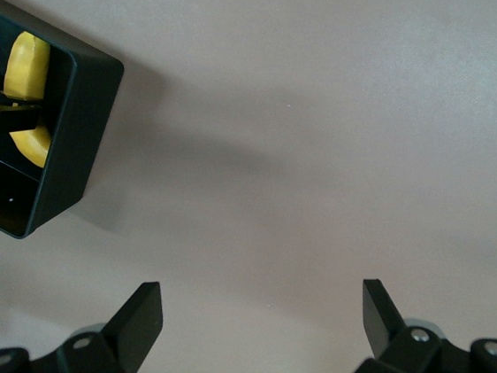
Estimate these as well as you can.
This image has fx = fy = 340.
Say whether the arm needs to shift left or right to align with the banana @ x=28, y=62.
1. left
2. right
1. left
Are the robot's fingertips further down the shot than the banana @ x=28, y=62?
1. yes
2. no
1. yes
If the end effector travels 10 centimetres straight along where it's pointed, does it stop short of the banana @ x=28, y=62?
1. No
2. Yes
2. Yes
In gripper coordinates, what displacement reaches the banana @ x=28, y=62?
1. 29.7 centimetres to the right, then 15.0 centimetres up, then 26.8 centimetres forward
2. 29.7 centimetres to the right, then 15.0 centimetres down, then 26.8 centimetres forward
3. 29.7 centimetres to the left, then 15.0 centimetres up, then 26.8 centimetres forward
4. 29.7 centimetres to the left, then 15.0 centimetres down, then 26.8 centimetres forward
3. 29.7 centimetres to the left, then 15.0 centimetres up, then 26.8 centimetres forward
